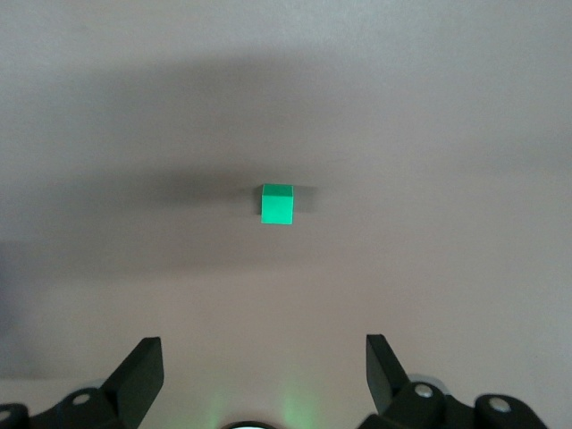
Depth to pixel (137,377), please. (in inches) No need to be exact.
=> 5 inches or so.
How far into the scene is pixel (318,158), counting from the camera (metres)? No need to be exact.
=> Maybe 0.40 metres.
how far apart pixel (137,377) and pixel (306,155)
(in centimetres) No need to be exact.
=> That's roughly 31 centimetres.
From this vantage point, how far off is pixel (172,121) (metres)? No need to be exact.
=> Depth: 0.38 metres.
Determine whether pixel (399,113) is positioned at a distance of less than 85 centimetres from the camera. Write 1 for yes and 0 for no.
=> 1
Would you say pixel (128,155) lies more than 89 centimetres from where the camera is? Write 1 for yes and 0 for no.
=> 0
